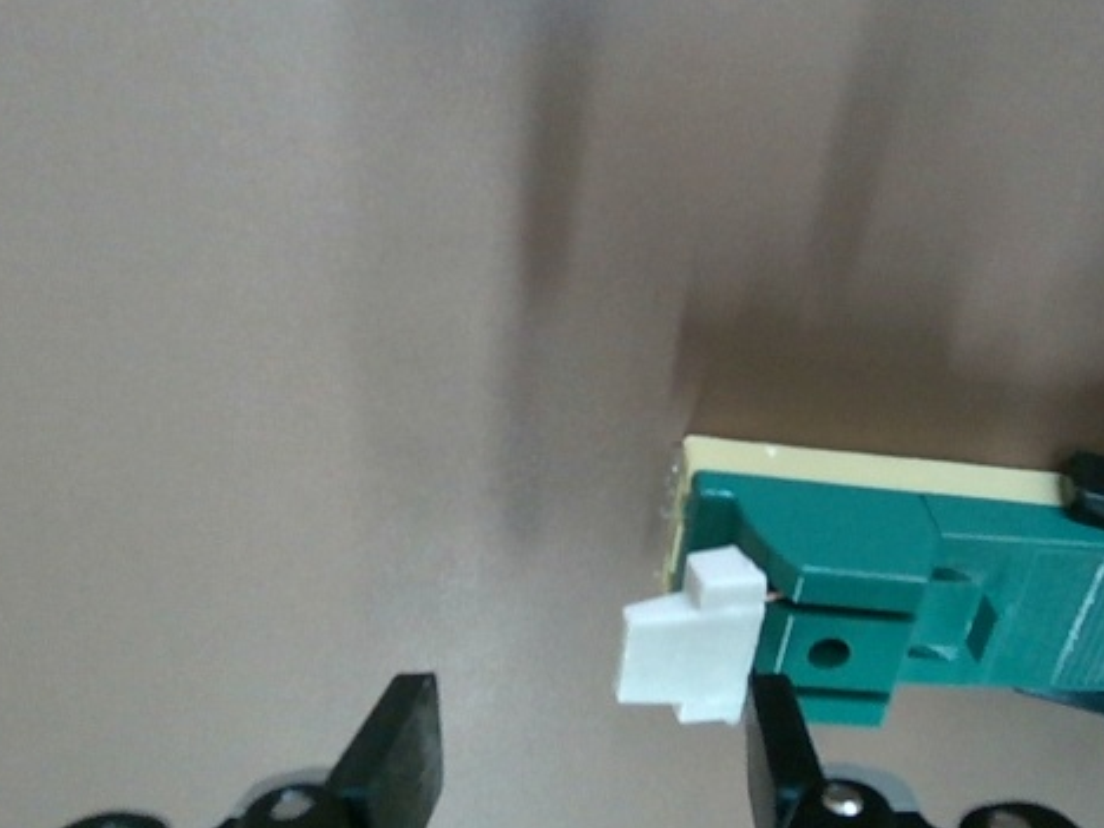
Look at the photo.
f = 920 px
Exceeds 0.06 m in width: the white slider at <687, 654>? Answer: no
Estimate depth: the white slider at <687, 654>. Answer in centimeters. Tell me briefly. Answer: The distance between the lens and the white slider at <687, 654> is 18.3 cm.
